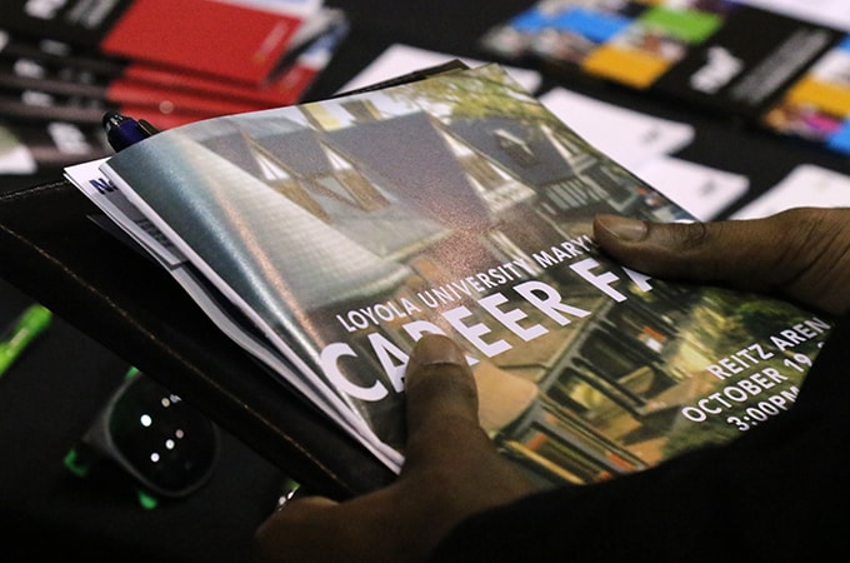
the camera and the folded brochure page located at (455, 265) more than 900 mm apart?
No

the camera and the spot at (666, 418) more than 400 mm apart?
Yes

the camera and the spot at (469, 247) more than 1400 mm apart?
No

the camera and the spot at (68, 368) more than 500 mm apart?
Yes

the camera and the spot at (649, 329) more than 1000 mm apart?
No

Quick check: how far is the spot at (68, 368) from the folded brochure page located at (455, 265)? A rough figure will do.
About 31 cm apart.

